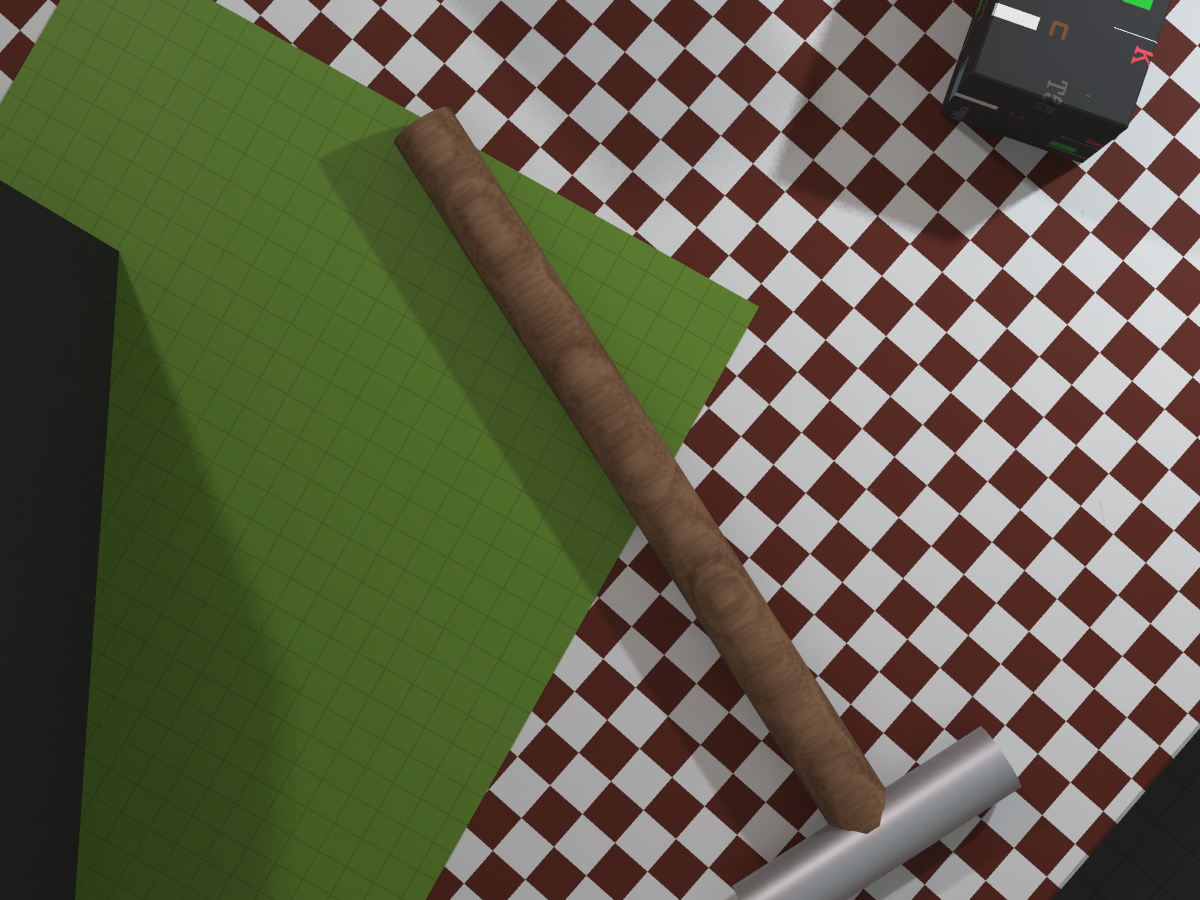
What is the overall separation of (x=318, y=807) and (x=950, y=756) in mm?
237

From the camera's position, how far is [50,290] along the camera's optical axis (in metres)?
0.69

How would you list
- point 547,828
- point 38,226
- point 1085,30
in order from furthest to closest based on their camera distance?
1. point 547,828
2. point 1085,30
3. point 38,226

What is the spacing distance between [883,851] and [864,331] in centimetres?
19.5

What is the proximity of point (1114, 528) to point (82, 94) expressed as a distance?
42.8 cm

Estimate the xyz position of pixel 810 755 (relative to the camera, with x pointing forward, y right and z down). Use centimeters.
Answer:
(74.8, 7.7, 11.2)

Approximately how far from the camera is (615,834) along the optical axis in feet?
2.53

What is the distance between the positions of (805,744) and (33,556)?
0.926 feet

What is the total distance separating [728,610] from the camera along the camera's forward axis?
29.52 inches

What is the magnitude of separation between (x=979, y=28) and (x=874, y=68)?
2.11 inches

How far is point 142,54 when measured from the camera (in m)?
0.78

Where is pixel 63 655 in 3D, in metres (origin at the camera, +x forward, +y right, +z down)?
(0.733, -0.192, 0.074)

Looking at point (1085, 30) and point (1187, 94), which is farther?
point (1187, 94)

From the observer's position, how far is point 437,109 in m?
0.76

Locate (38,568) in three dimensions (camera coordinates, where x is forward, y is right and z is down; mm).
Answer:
(693, -191, 40)

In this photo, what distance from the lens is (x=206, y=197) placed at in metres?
0.78

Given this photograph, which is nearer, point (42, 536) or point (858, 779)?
point (42, 536)

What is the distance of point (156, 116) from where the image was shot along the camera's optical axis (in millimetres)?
783

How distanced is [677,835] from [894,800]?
0.08 metres

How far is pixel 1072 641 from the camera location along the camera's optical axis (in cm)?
77.5

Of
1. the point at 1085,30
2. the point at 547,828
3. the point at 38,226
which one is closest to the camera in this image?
the point at 38,226

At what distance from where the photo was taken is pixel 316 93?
783 mm
